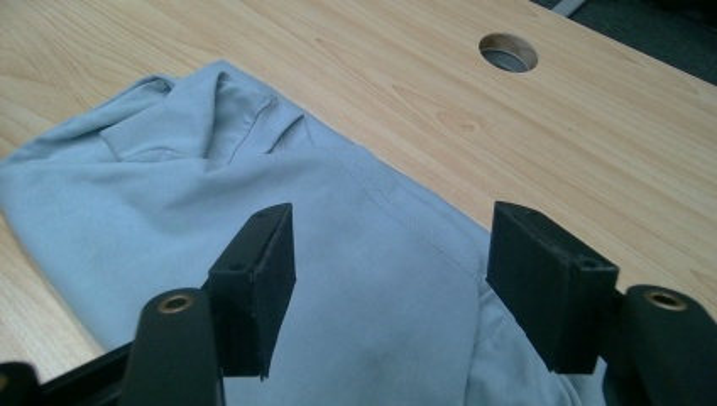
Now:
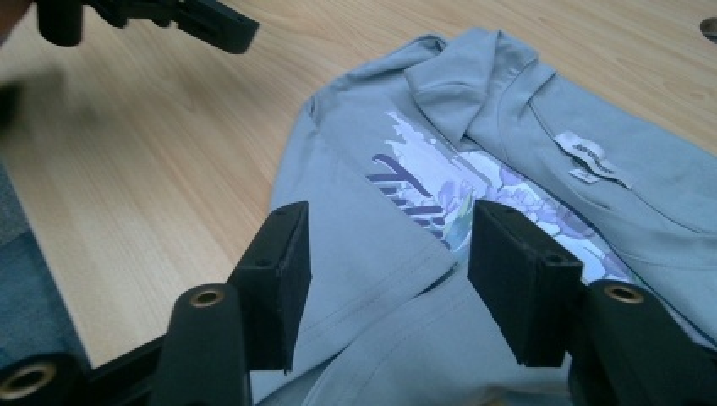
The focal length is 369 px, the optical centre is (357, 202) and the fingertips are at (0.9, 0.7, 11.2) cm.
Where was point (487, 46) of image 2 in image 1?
[204, 94]
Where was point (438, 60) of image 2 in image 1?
[144, 116]
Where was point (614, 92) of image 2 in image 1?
[384, 127]
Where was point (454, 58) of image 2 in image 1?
[162, 113]
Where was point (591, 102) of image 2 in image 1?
[343, 149]
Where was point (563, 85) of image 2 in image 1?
[313, 130]
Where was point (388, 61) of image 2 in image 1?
[98, 116]
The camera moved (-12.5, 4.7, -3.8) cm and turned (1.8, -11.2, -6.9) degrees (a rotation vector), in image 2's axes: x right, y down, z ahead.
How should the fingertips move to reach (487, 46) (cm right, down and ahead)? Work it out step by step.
Same point in image 1: (204, 94)
Lens distortion: small
Without the rotation = (204, 94) rotated by (-1.8, 11.2, 6.9) degrees = (296, 100)
Shift in x = 296 − 487 = -191 px
Pixels from centre = 296 − 357 = -61 px
Depth = (focal length × move right − pixels from centre × move ahead) ÷ shift = (369 × (-12.5) − (-61) × (-3.8)) ÷ (-191) = (-4612.5 − 231.8) ÷ (-191) = -4844.3 ÷ (-191) = 25.4 cm
Right of the camera = (x − centre x) × depth ÷ focal length = (487 − 357) × 25.4 ÷ 369 = 8.9 cm
Down from the camera = (y − centre y) × depth ÷ focal length = (46 − 202) × 25.4 ÷ 369 = -10.7 cm
Offset = (right, down, depth) − fingertips = (8.9, -10.7, 25.4) − (0.9, 0.7, 11.2) = (8.0, -11.4, 14.2) cm
If I closed now, would that point be between the fingertips? no
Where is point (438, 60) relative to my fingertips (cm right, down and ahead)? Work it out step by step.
Same point in image 1: (144, 116)
Lens distortion: small
Without the rotation = (144, 116) rotated by (-1.8, 11.2, 6.9) degrees = (242, 116)
Shift in x = 242 − 438 = -196 px
Pixels from centre = 242 − 357 = -115 px
Depth = (focal length × move right − pixels from centre × move ahead) ÷ shift = (369 × (-12.5) − (-115) × (-3.8)) ÷ (-196) = (-4612.5 − 437) ÷ (-196) = -5049.5 ÷ (-196) = 25.8 cm
Right of the camera = (x − centre x) × depth ÷ focal length = (438 − 357) × 25.8 ÷ 369 = 5.7 cm
Down from the camera = (y − centre y) × depth ÷ focal length = (60 − 202) × 25.8 ÷ 369 = -9.9 cm
Offset = (right, down, depth) − fingertips = (5.7, -9.9, 25.8) − (0.9, 0.7, 11.2) = (4.8, -10.6, 14.6) cm
If I closed now, would that point be between the fingertips? no
